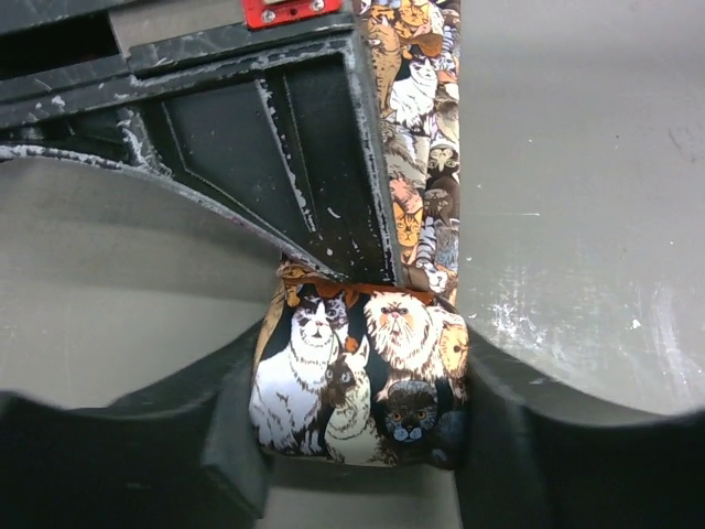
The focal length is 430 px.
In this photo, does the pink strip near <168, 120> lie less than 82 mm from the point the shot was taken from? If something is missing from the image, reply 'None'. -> None
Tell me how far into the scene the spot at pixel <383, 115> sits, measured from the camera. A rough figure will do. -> 134 mm.
